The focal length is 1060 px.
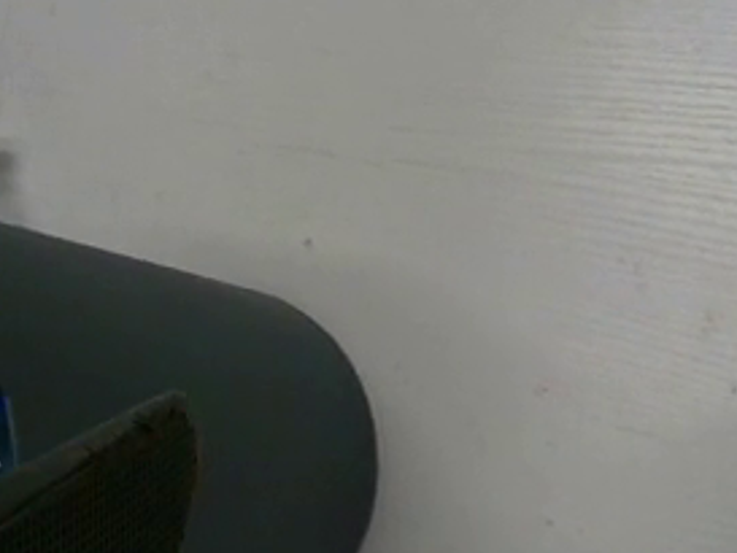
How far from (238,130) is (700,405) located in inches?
9.94

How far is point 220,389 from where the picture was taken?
14.32 inches

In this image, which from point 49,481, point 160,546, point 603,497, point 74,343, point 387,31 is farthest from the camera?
point 387,31

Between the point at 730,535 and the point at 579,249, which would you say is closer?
the point at 730,535

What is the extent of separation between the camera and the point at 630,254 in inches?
16.16

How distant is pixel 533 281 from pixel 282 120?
148mm

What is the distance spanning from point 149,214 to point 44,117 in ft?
0.296

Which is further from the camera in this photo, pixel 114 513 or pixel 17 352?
pixel 17 352

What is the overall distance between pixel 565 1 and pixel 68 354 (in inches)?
9.92

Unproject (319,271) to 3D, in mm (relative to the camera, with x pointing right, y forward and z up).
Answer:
(-20, 482, 2)

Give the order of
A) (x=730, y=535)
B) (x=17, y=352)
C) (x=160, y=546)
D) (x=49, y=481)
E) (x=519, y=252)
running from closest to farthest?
(x=49, y=481)
(x=160, y=546)
(x=17, y=352)
(x=730, y=535)
(x=519, y=252)

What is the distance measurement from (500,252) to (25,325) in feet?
0.675

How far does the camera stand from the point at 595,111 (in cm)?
42.5

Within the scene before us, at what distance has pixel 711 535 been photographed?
381 mm

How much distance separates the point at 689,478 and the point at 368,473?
0.136 m

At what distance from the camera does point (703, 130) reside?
15.82 inches

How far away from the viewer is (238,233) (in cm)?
50.7

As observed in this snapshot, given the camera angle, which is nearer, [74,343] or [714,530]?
[74,343]

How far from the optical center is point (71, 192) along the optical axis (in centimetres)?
56.1

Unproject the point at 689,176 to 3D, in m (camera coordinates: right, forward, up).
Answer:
(0.126, 0.402, 0.039)

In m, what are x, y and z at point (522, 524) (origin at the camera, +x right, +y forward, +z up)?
(0.062, 0.420, -0.100)

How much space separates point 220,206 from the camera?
1.687 ft

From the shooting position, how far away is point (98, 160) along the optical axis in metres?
0.555
